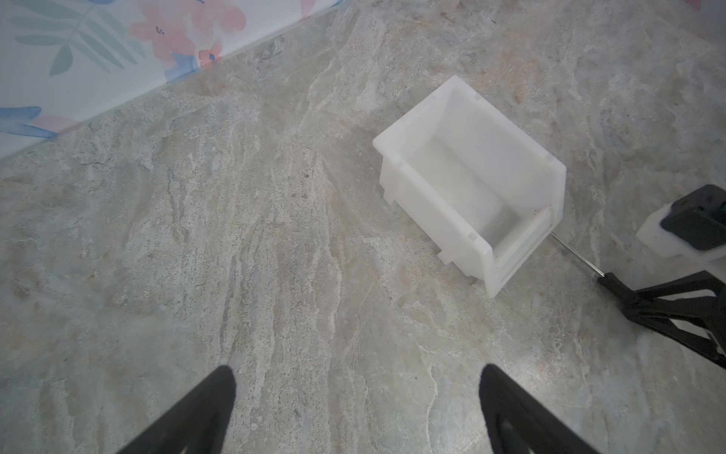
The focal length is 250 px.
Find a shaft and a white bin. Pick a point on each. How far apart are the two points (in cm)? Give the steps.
Shaft: at (576, 253), depth ≈ 28.2 cm
White bin: at (432, 212), depth ≈ 24.1 cm
Difference in the image plane ≈ 17.7 cm
Depth difference = 28.2 - 24.1 = 4.1 cm
Total distance = √(difference in the image plane² + depth difference²) = √(17.7² + 4.1²) = 18.2 cm
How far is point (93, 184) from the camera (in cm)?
30.7
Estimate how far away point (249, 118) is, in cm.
33.3
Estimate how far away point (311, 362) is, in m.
0.254
